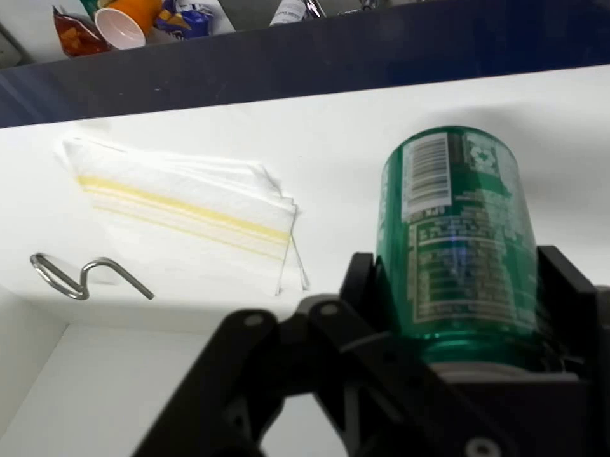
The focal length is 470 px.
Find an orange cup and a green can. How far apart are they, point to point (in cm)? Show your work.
Orange cup: at (124, 19), depth ≈ 87.7 cm
Green can: at (457, 261), depth ≈ 13.0 cm
Difference in the image plane ≈ 62.6 cm
Depth difference = 87.7 - 13.0 = 74.7 cm
Straight-line distance = √(difference in the image plane² + depth difference²) = √(62.6² + 74.7²) = 97.5 cm
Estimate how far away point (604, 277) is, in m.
0.295
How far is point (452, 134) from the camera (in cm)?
16.9
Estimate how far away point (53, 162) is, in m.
0.304
